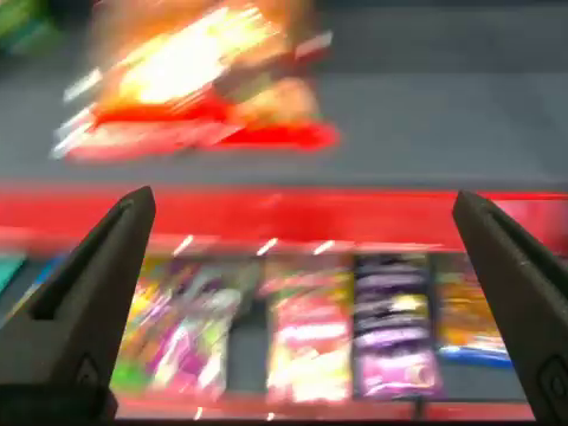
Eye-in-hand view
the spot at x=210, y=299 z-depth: 0.61 meters
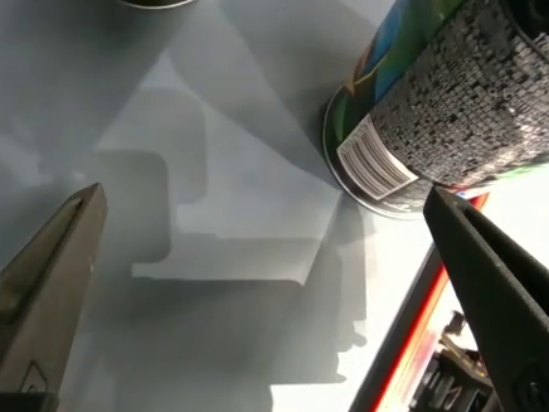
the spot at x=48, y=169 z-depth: 0.16 meters
